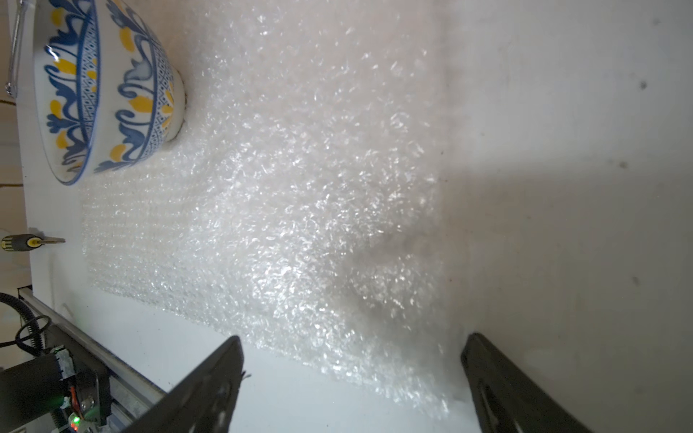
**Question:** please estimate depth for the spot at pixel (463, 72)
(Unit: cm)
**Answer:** Approx. 9.3 centimetres.

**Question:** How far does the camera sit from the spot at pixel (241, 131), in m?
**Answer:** Approx. 0.147 metres.

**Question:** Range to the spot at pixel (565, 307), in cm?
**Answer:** Approx. 8.4 centimetres.

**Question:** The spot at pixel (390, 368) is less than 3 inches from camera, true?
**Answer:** No.

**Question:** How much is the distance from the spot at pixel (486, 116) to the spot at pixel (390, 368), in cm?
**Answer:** Approx. 10.9 centimetres.

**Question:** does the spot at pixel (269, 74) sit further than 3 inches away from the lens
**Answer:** Yes.

